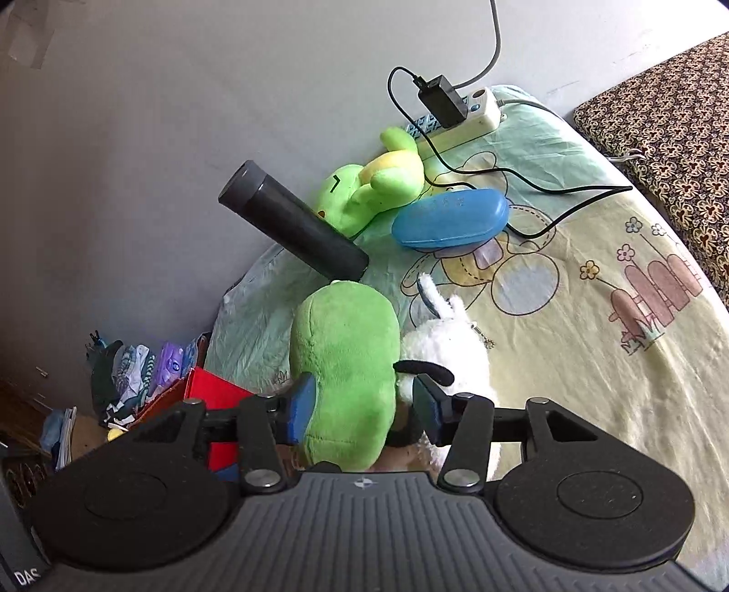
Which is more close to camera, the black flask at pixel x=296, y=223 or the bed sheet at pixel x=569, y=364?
Should be the bed sheet.
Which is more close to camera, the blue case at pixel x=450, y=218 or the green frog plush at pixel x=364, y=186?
Should be the blue case.
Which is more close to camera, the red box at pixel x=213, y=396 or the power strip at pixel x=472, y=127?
Should be the red box.
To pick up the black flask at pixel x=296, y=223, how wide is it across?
My estimate is 0.057 m.
